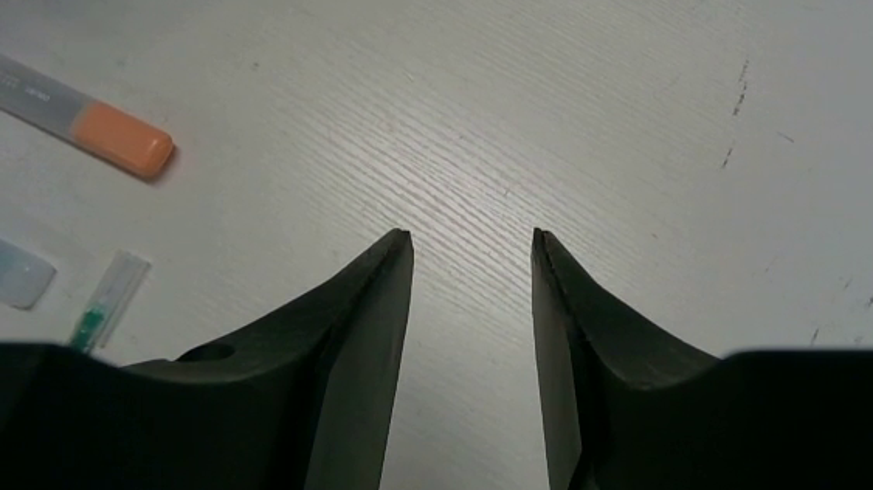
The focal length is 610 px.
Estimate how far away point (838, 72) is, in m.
0.355
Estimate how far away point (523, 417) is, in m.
0.291
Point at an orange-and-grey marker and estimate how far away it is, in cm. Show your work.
Location: (84, 121)
Endpoints: (68, 141), (89, 97)
Size in pixels = sqrt((89 - 68)^2 + (141 - 97)^2) = 49 px
Physical size ≈ 2.3 cm
Distance from the camera = focal length * physical size / size in pixels = 610 * 2.3 / 49 = 28.6 cm
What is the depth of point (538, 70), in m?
0.339
